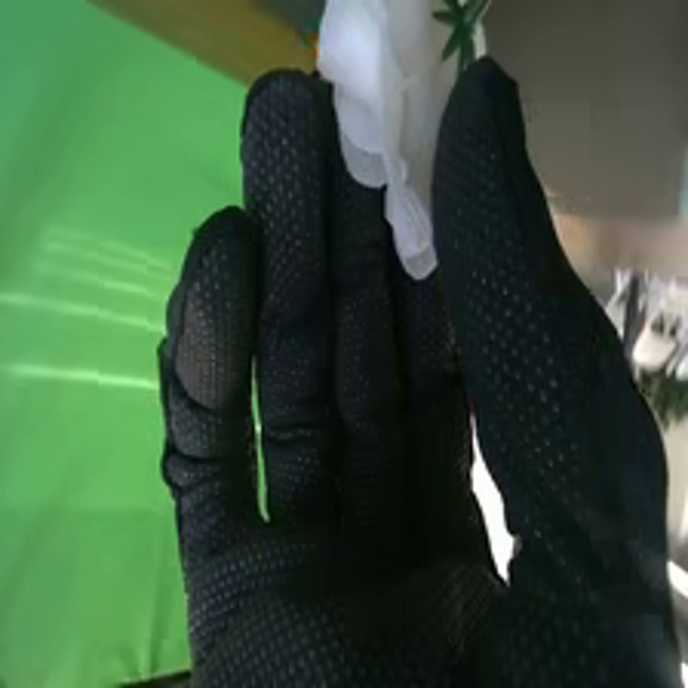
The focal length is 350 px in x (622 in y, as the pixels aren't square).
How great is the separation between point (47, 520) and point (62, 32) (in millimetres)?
771

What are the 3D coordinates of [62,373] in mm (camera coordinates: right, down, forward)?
(-821, 51, 993)

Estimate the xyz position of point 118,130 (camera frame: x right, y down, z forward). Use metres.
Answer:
(-0.647, -0.336, 0.972)

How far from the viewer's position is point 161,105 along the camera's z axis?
1.006 metres

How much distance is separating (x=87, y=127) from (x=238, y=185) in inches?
15.87

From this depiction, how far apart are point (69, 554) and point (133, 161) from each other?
0.698 m

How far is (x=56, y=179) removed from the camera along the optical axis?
3.050 ft

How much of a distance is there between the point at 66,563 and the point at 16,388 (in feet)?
1.067

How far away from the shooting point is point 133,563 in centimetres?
112.0

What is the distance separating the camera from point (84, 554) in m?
1.062

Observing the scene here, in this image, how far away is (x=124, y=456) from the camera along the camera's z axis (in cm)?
108.5

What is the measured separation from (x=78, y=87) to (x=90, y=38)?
0.264ft

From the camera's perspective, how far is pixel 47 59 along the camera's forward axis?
2.903 ft

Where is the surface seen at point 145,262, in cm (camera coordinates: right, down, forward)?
(-61.3, -13.5, 105.0)

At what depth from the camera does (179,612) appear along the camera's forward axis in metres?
1.196

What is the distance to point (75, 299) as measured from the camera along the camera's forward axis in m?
0.984

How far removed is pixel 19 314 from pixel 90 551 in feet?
1.439

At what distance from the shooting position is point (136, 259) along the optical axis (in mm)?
1038
